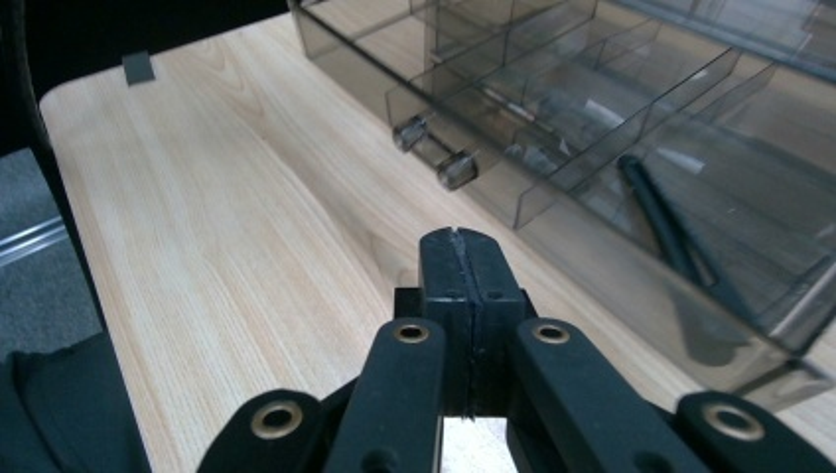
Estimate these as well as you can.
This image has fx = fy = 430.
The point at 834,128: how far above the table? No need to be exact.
0.03 meters.

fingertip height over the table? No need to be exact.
0.08 meters.

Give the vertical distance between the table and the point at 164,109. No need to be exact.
0.00 meters.

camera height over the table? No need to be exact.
0.18 meters.

